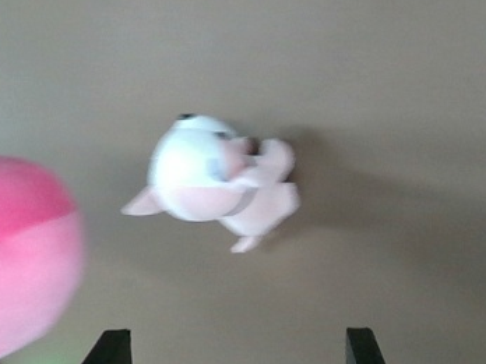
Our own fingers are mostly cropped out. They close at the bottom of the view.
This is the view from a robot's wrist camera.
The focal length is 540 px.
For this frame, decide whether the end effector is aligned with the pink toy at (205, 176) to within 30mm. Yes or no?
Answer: no
